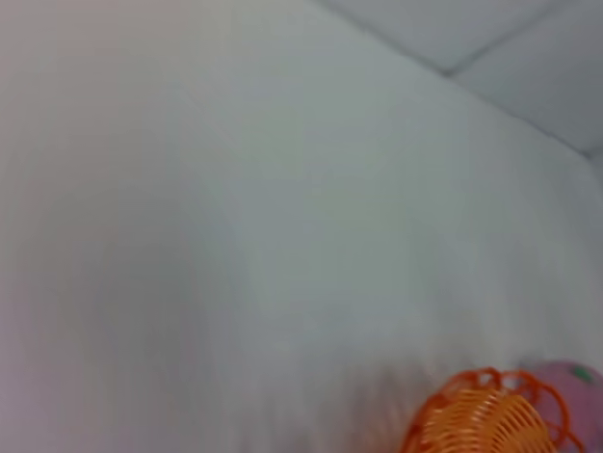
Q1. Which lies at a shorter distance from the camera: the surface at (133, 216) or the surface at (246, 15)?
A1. surface at (133, 216)

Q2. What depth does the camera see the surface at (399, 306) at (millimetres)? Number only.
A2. 326

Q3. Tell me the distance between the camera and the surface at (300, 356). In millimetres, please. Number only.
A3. 256

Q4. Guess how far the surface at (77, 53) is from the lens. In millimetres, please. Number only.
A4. 243

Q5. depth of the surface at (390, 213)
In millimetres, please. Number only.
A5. 364

